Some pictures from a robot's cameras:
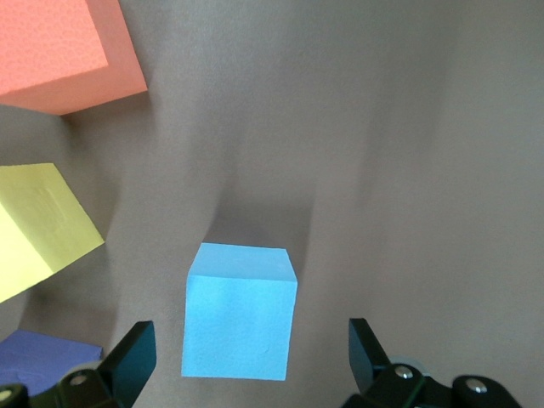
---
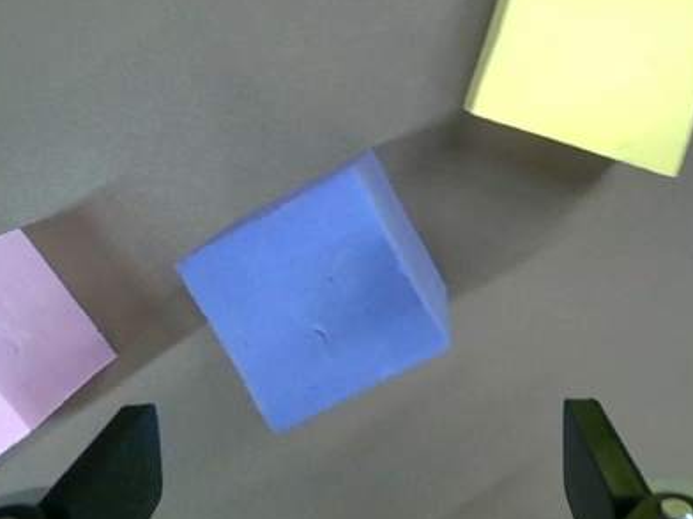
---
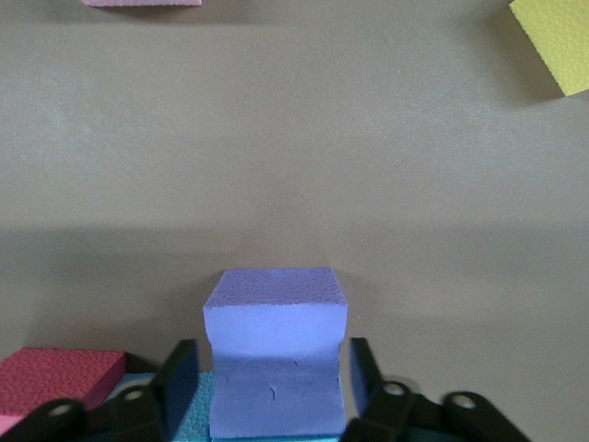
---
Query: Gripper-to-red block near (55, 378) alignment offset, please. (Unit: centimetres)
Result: left: 11.2 cm; down: 2.1 cm
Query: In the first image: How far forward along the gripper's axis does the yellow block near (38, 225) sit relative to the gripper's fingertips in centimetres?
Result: approx. 1.7 cm
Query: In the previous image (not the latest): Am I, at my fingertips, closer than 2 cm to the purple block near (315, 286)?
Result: no
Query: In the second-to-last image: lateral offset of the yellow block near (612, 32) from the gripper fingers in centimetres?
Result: right: 6.7 cm
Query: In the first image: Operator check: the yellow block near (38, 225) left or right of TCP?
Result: left
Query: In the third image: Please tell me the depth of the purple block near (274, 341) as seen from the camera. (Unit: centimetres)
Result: approx. 14.1 cm
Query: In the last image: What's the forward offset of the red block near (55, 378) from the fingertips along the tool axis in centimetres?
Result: approx. 1.4 cm
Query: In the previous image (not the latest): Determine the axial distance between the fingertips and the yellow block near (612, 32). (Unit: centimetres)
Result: approx. 3.2 cm
